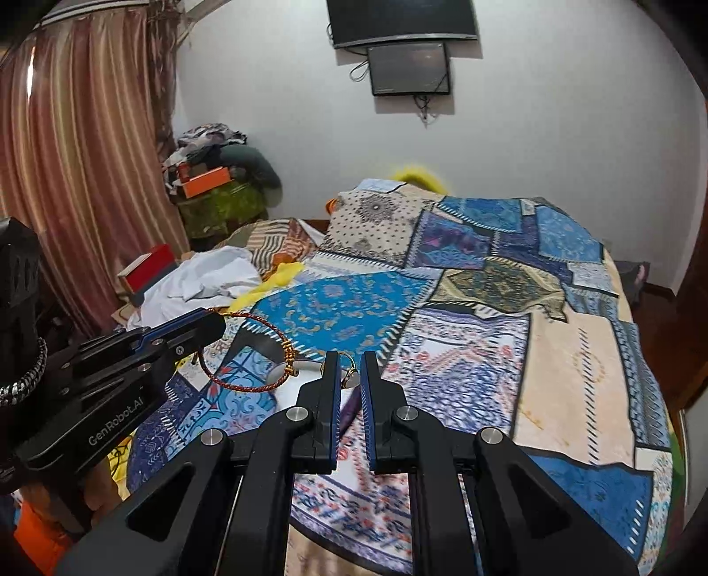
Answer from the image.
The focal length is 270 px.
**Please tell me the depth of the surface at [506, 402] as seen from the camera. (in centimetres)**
21.2 cm.

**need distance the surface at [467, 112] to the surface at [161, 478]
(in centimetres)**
Somewhere around 151.7 cm.

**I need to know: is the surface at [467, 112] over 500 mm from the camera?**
yes

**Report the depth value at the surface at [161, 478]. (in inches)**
Depth: 1.8 in.

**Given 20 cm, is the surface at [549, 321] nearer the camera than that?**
no

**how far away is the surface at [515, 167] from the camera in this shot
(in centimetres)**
The depth is 110.5 cm.

